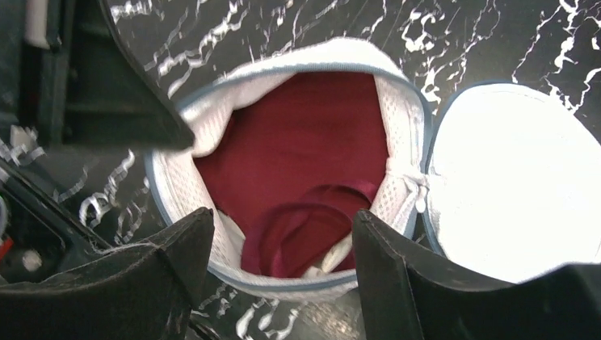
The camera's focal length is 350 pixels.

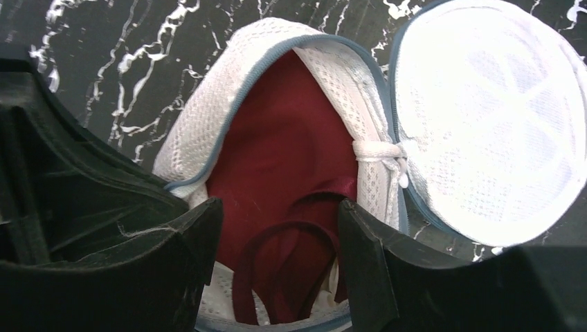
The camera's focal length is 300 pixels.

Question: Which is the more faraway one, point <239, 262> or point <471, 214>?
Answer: Point <471, 214>

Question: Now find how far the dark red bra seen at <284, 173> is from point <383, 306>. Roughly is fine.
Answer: 11 cm

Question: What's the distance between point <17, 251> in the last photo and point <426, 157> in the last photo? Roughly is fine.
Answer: 23 cm

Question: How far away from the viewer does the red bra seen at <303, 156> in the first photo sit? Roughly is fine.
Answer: 23 cm

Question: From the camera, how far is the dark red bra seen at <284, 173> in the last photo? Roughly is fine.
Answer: 17 cm

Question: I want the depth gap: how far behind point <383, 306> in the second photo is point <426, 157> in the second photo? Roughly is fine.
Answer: 13 cm

